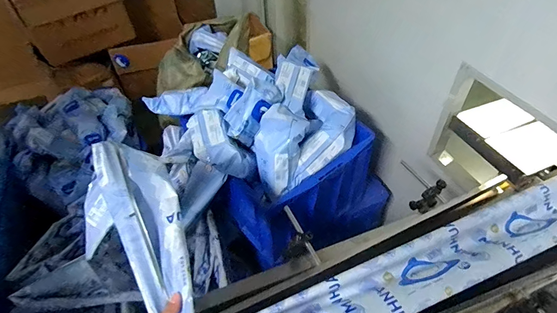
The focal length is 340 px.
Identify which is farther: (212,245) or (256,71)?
(212,245)

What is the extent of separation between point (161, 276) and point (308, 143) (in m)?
0.632

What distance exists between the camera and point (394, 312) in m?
0.516

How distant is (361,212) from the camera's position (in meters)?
1.345

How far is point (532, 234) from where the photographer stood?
0.630m

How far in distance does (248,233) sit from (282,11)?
6.336 ft

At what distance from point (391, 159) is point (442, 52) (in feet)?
2.147

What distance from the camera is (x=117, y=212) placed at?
568mm

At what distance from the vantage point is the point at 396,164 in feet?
4.402

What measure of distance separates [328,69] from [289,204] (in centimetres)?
106.4

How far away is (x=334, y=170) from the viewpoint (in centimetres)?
104.7

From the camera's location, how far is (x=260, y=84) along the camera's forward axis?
3.318ft

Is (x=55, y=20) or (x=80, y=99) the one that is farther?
(x=55, y=20)

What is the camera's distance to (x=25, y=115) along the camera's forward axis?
5.550 ft

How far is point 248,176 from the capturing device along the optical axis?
103.3 cm

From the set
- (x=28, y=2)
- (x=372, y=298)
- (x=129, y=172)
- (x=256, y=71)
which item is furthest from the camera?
(x=28, y=2)

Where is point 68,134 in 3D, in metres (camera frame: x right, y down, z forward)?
(-0.910, -0.096, 1.550)

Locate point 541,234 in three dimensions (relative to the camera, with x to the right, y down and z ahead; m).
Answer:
(0.496, 0.148, 0.625)

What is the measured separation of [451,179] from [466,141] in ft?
0.582

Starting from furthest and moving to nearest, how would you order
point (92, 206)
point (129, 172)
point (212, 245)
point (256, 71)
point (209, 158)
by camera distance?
point (212, 245)
point (256, 71)
point (209, 158)
point (92, 206)
point (129, 172)

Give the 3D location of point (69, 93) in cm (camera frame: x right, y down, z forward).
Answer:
(-100.2, -30.3, 171.1)

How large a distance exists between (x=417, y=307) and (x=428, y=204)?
0.332 m

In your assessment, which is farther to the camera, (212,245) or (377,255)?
(212,245)
